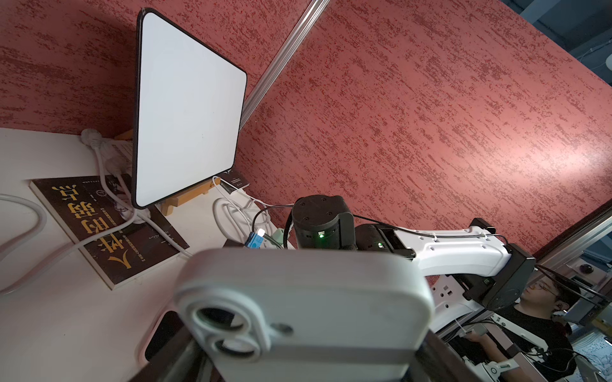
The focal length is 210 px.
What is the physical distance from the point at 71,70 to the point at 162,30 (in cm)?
20.7

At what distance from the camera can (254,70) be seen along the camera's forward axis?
735 millimetres

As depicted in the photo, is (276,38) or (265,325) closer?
(265,325)

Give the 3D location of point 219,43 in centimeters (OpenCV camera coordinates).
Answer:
(-22.1, -35.8, 56.1)

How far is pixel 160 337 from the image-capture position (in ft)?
1.005

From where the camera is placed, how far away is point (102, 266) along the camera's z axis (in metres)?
0.317

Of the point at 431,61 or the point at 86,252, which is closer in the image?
the point at 86,252

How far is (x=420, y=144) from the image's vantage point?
0.695 m

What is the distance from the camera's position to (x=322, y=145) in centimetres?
78.0

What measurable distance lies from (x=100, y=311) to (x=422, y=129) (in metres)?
0.840

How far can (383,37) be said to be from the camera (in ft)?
2.264

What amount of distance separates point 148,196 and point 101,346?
212 mm

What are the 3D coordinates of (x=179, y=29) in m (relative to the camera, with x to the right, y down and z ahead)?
(-0.208, -0.253, 0.361)

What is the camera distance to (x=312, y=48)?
2.468ft

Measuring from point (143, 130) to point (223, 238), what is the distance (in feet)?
0.992

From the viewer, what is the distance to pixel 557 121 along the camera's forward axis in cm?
59.2

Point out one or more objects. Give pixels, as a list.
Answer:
- phone (315, 291)

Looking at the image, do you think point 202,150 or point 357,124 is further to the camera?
point 357,124
